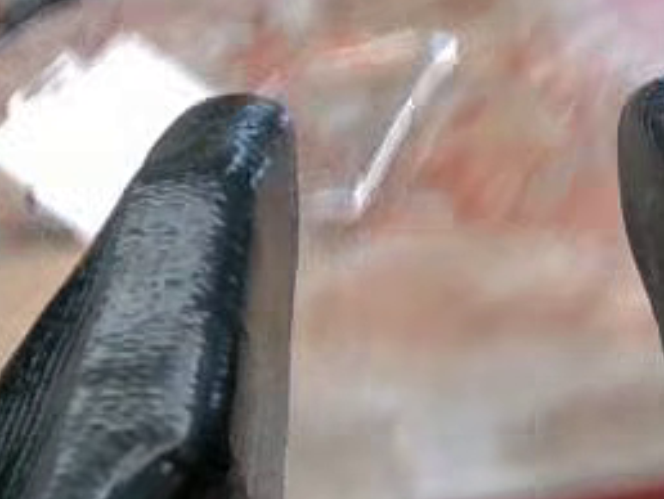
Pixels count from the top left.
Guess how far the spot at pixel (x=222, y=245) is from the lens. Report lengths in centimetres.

6.6 cm.

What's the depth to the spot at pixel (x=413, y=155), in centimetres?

44.8 cm.

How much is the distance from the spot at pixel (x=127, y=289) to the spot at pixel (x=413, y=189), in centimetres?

36.3 cm.

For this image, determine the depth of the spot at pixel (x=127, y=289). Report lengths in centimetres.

6.3 cm.

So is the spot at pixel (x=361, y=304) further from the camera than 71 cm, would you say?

No.

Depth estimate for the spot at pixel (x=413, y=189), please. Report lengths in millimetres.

422 mm.

